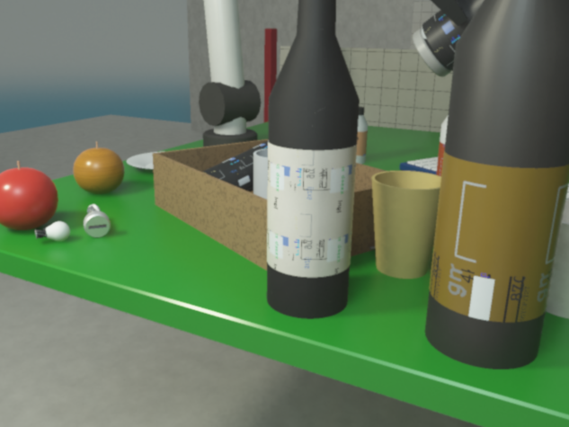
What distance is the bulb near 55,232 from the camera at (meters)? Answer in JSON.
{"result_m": 0.65}
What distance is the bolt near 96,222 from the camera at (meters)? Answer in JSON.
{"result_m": 0.67}
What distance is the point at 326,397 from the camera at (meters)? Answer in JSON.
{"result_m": 1.63}
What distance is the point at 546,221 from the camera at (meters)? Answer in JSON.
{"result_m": 0.40}
